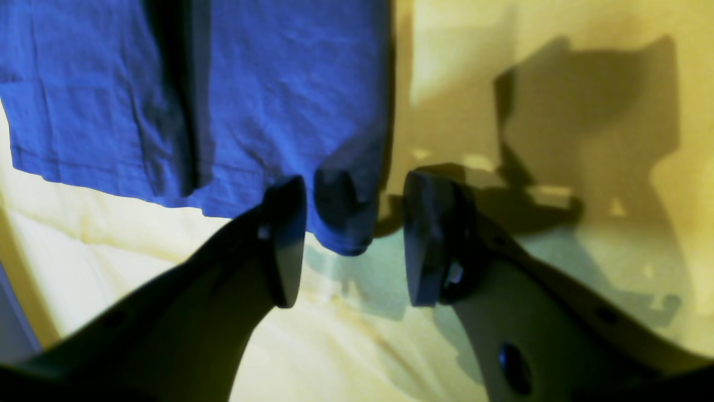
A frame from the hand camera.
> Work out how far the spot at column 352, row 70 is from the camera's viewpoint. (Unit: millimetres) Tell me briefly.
Close to 103 mm.
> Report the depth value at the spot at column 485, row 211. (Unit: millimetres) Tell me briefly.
106 mm from the camera.
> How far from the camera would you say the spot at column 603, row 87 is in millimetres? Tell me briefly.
It's 80 mm away.
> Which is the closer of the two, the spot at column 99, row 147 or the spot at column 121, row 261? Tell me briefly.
The spot at column 99, row 147, by the look of it.
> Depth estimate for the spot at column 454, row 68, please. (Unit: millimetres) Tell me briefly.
About 92 mm.
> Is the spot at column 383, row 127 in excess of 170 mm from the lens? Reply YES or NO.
NO
